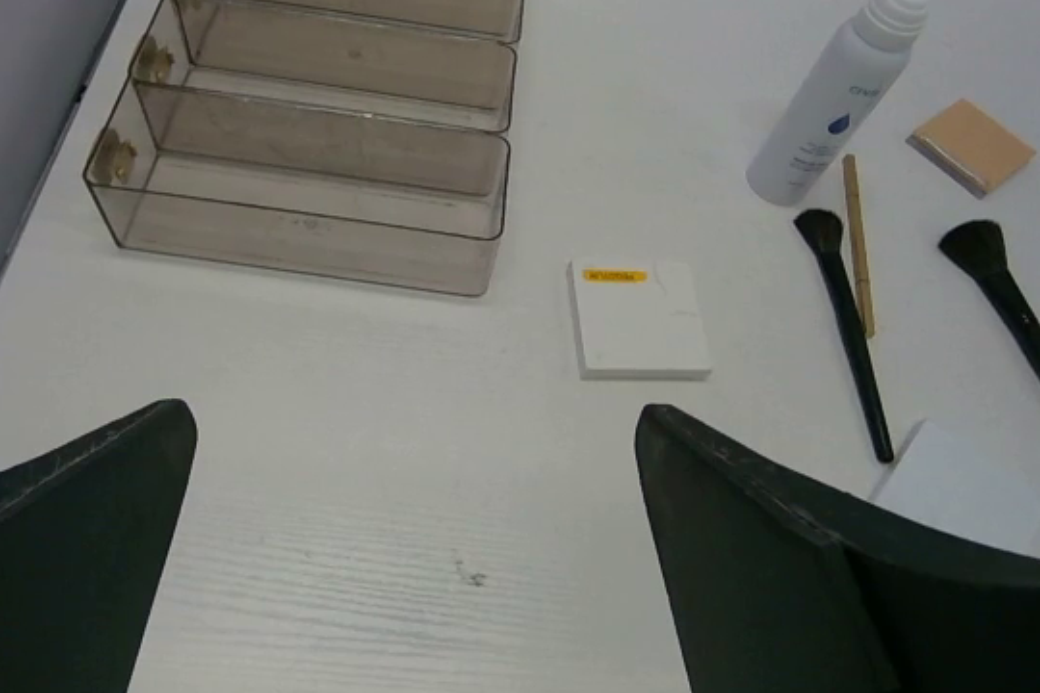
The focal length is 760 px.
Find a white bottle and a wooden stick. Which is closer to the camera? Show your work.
White bottle: pixel (863, 58), depth ≈ 40.7 cm
Wooden stick: pixel (856, 245), depth ≈ 49.4 cm
Compare the depths: 40.7 < 49.4
Closer to the camera: white bottle
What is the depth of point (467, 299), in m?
0.451
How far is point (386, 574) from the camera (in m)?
0.369
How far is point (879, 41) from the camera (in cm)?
39.9
